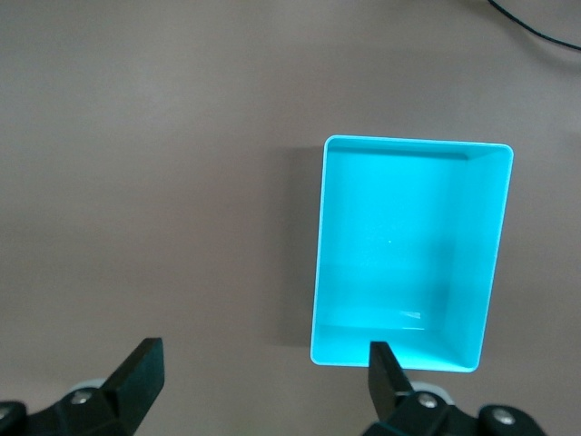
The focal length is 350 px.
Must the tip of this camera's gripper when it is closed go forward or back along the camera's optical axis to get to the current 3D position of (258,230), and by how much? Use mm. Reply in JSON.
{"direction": "forward", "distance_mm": 403}

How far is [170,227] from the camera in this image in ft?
1.862

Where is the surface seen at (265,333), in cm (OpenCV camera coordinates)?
(-4.6, 19.6, 60.0)

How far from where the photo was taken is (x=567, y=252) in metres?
0.564

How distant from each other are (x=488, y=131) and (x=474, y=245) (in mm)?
177

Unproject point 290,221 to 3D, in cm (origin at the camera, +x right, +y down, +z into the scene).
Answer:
(-0.3, 0.3, 56.2)

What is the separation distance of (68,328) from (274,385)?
37.3cm

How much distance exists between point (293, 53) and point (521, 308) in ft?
1.814

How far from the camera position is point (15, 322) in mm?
604

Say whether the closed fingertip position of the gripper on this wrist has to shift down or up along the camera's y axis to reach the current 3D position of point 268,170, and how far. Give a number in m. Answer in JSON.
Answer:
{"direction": "up", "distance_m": 0.136}

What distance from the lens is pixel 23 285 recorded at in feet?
1.938

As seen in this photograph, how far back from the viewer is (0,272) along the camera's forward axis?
58.7 cm

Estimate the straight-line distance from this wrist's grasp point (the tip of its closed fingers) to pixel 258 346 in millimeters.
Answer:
472

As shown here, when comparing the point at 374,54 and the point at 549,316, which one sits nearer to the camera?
the point at 374,54

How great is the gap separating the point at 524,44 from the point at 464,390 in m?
0.566

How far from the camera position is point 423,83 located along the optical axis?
0.520 meters

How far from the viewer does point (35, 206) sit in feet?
1.853

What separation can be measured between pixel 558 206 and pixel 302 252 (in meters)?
0.412

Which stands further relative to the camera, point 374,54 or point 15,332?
point 15,332

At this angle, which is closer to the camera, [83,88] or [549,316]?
[83,88]

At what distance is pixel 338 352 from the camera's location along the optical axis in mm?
528

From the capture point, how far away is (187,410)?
631 mm

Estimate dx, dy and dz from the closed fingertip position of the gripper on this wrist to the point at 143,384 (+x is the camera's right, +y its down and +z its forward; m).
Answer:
(-0.044, 0.002, -0.034)

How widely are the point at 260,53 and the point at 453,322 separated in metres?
0.514

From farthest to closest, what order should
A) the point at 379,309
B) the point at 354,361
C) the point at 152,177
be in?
the point at 379,309
the point at 152,177
the point at 354,361

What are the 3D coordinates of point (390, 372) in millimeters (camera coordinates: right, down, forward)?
(34, 53, 120)

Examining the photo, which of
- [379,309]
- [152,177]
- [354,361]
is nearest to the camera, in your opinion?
[354,361]
